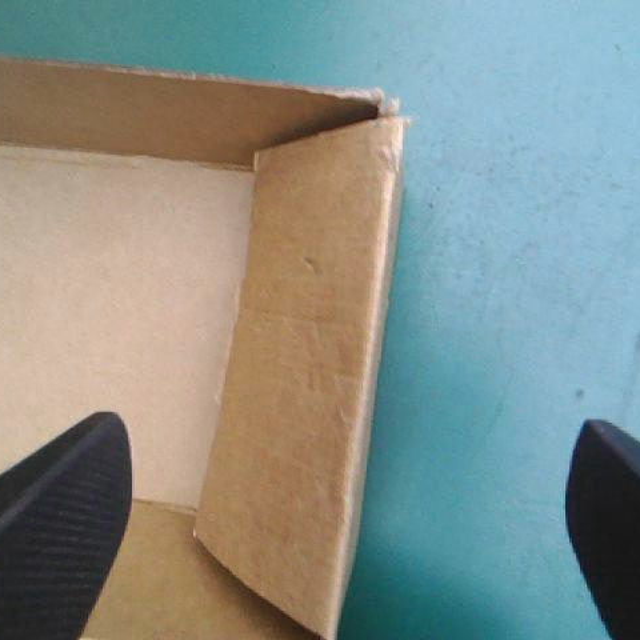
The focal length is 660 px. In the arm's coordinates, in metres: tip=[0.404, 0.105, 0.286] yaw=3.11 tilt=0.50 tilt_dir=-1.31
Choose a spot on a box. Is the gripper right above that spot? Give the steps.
Box: pixel (156, 247)
Going straight down, the gripper lands at: (408, 403)
Gap right in the picture ≈ -0.130 m
Gap up in the picture ≈ 0.077 m
Picture right, in the arm's axes = (cos(yaw), sin(yaw)) = (cos(3.11), sin(3.11)) = (-1.000, 0.032)
Picture up, in the arm's axes = (-sin(yaw), cos(yaw)) = (-0.032, -1.000)
Move = gap right · picture right + gap up · picture up = -0.130 · (-1.000, 0.032) + 0.077 · (-0.032, -1.000) = (0.128, -0.081) m
Target = tip + move = (0.404, 0.105) + (0.128, -0.081) = (0.532, 0.024) m
Length of the move = √(0.128² + (-0.081)²) = 0.151 m
Lined up (within 0.02 m)? 0.151 ≥ 0.02, so no
